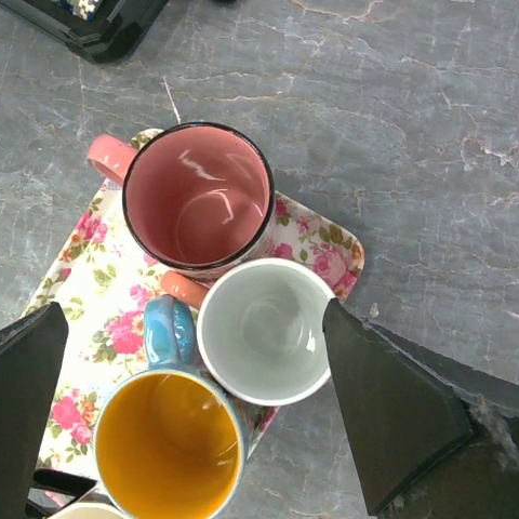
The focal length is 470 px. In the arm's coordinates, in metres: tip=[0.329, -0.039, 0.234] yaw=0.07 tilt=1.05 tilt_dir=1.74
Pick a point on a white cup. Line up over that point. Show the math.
White cup: at (263, 305)
Going straight down, the gripper lands at: (239, 325)
Error right in the image ≈ 0.015 m
Error up in the image ≈ 0.015 m
Image right, in the arm's axes = (cos(yaw), sin(yaw)) = (cos(0.07), sin(0.07)) = (0.998, 0.070)
Image up, in the arm's axes = (-sin(yaw), cos(yaw)) = (-0.070, 0.998)
Move = error right × image right + error up × image up = 0.015 × (0.998, 0.070) + 0.015 × (-0.070, 0.998) = (0.014, 0.016) m
Target = tip + move = (0.329, -0.039) + (0.014, 0.016) = (0.343, -0.023) m
Length of the move = √(0.014² + 0.016²) = 0.021 m
Lined up before moving (within 0.02 m)? 0.021 ≥ 0.02, so no
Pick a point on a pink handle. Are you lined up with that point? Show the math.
Pink handle: at (110, 156)
Going straight down, the gripper lands at: (239, 325)
Error right in the image ≈ -0.072 m
Error up in the image ≈ 0.101 m
Image right, in the arm's axes = (cos(yaw), sin(yaw)) = (cos(0.07), sin(0.07)) = (0.998, 0.070)
Image up, in the arm's axes = (-sin(yaw), cos(yaw)) = (-0.070, 0.998)
Move = error right × image right + error up × image up = -0.072 × (0.998, 0.070) + 0.101 × (-0.070, 0.998) = (-0.079, 0.096) m
Target = tip + move = (0.329, -0.039) + (-0.079, 0.096) = (0.250, 0.057) m
Length of the move = √((-0.079)² + 0.096²) = 0.124 m
Lined up (within 0.02 m)? 0.124 ≥ 0.02, so no
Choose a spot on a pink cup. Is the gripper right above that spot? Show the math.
Pink cup: at (196, 183)
Going straight down, the gripper lands at: (239, 325)
Error right in the image ≈ -0.033 m
Error up in the image ≈ 0.107 m
Image right, in the arm's axes = (cos(yaw), sin(yaw)) = (cos(0.07), sin(0.07)) = (0.998, 0.070)
Image up, in the arm's axes = (-sin(yaw), cos(yaw)) = (-0.070, 0.998)
Move = error right × image right + error up × image up = -0.033 × (0.998, 0.070) + 0.107 × (-0.070, 0.998) = (-0.040, 0.104) m
Target = tip + move = (0.329, -0.039) + (-0.040, 0.104) = (0.289, 0.065) m
Length of the move = √((-0.040)² + 0.104²) = 0.111 m
Lined up (within 0.02 m)? 0.111 ≥ 0.02, so no
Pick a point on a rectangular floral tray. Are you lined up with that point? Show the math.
Rectangular floral tray: at (101, 281)
Going straight down, the gripper lands at: (239, 325)
Error right in the image ≈ -0.120 m
Error up in the image ≈ 0.037 m
Image right, in the arm's axes = (cos(yaw), sin(yaw)) = (cos(0.07), sin(0.07)) = (0.998, 0.070)
Image up, in the arm's axes = (-sin(yaw), cos(yaw)) = (-0.070, 0.998)
Move = error right × image right + error up × image up = -0.120 × (0.998, 0.070) + 0.037 × (-0.070, 0.998) = (-0.122, 0.029) m
Target = tip + move = (0.329, -0.039) + (-0.122, 0.029) = (0.207, -0.010) m
Length of the move = √((-0.122)² + 0.029²) = 0.125 m
Lined up (within 0.02 m)? 0.125 ≥ 0.02, so no
